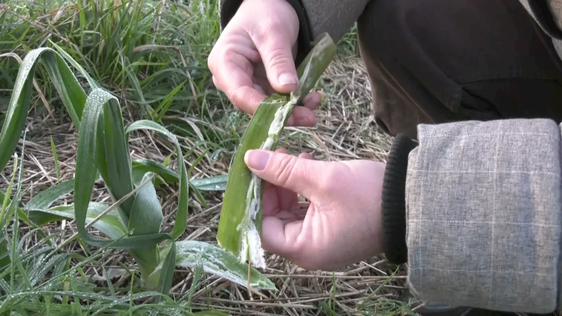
The distance between the lens and the ribbed black cuff at x=395, y=200 is 499 millimetres.
Measured from the camera, the surface at x=430, y=174 is 486 millimetres away.
Measured from the camera, the surface at x=314, y=19 is 661 millimetres away.
From the lens, the surface at x=467, y=182 is about 480 millimetres away.
Measured from the camera, the surface at x=445, y=265 is 482 millimetres away.
Straight-line distance, the surface at x=314, y=19 to the surface at x=445, y=265: 270 millimetres.
